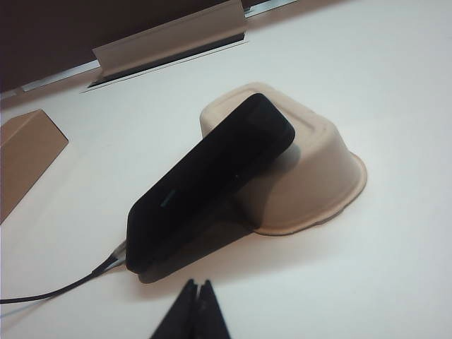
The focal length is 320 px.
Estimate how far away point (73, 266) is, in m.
0.299
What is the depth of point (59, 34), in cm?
78.8
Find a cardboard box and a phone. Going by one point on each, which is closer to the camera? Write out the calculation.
Cardboard box: at (33, 141), depth ≈ 47.3 cm
Phone: at (165, 219), depth ≈ 25.0 cm
Comparison: 25.0 < 47.3
Closer: phone
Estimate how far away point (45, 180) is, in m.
0.458
